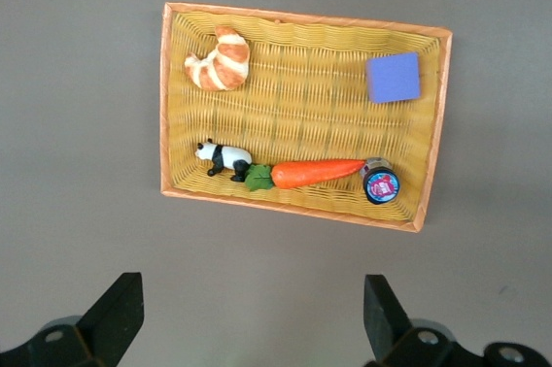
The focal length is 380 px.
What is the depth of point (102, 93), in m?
0.626
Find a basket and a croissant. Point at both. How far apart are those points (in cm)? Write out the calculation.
Basket: at (300, 107), depth ~ 58.9 cm
Croissant: at (221, 72), depth ~ 54.4 cm
Offset across the image ~ 12.6 cm
Depth offset = 58.9 - 54.4 = 4.5 cm
Straight-line distance = sqrt(offset across the image**2 + depth offset**2) = sqrt(12.6**2 + 4.5**2) = 13.4 cm
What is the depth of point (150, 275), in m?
0.679
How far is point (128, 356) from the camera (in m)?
0.717
